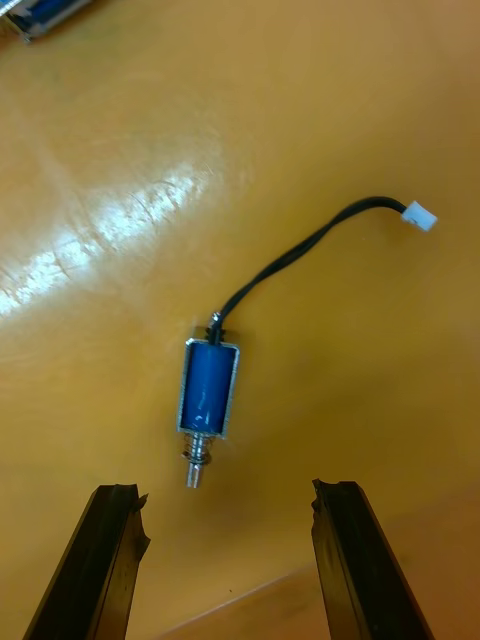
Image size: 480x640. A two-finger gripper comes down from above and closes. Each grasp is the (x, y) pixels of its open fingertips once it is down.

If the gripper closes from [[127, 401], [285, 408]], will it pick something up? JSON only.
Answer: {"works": true}

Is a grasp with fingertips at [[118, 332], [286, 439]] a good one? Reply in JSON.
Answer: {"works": true}

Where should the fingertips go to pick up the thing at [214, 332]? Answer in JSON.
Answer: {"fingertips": [[144, 395], [264, 413]]}

